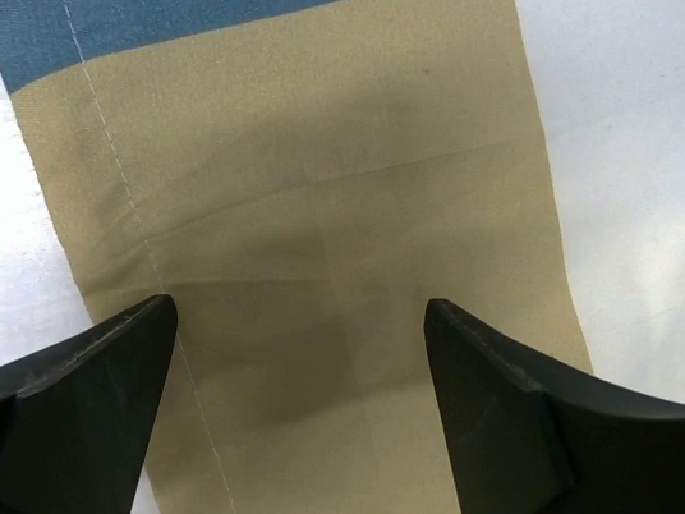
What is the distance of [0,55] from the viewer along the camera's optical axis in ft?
0.41

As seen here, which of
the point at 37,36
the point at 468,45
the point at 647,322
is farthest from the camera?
the point at 647,322

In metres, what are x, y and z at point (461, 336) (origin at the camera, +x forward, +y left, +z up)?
(0.111, -0.026, -0.017)

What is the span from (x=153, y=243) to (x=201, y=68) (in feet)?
0.17

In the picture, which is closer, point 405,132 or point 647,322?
point 405,132

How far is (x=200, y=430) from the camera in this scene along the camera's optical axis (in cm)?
15.5

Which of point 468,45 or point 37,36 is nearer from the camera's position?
point 37,36

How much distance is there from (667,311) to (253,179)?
14.7 cm

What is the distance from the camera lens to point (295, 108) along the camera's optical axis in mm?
142

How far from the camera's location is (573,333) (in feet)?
0.58

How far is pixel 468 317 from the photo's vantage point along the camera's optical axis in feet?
0.41

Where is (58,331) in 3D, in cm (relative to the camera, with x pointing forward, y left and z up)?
(14.2, 8.4, -2.2)

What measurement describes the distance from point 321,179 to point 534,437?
94 mm

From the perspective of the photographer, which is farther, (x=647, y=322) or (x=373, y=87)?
(x=647, y=322)

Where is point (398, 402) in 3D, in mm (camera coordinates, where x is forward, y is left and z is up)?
(168, -18, -48)

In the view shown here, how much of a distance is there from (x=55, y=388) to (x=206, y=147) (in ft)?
0.26

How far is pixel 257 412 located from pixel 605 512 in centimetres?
11.4

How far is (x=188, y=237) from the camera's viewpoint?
5.61 inches

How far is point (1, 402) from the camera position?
70 mm

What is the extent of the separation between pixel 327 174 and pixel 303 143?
0.01 metres

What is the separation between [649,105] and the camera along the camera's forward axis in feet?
0.54

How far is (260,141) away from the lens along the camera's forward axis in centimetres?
14.2

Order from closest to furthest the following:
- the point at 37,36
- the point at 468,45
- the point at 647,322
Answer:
the point at 37,36 → the point at 468,45 → the point at 647,322
